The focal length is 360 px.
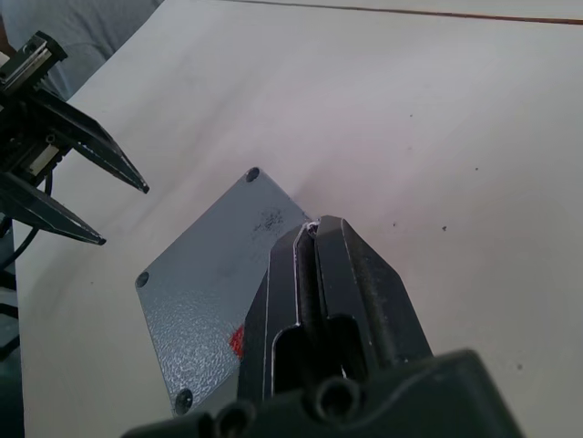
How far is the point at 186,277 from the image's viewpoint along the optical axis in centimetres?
14.1

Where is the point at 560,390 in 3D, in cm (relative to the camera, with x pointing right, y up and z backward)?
(7.9, -5.1, -10.4)

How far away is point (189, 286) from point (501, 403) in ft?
0.370

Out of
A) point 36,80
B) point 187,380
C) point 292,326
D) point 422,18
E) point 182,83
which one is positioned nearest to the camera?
point 292,326

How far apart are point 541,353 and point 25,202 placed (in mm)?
209

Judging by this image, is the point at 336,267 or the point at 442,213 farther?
the point at 442,213

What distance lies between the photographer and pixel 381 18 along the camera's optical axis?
0.872 feet

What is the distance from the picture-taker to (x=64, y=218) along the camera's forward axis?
0.157 meters

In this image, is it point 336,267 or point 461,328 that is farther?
point 461,328

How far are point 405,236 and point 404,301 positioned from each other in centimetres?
8.6

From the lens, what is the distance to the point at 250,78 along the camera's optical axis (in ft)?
0.996

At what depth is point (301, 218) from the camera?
0.421ft

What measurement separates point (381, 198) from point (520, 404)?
0.303 feet

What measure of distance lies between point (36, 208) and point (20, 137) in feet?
0.169

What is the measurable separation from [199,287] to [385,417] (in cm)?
9.8

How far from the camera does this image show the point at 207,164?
0.270 meters

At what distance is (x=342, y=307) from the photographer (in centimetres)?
6.2

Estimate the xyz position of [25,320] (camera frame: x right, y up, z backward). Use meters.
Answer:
(-0.214, -0.085, -0.283)

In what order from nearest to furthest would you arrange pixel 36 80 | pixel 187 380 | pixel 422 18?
pixel 187 380
pixel 36 80
pixel 422 18

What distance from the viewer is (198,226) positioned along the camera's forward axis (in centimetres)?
15.3

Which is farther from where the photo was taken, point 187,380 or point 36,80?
point 36,80

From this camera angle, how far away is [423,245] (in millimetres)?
143

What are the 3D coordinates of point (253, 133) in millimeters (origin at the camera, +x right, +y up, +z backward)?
(-28, 59, -258)
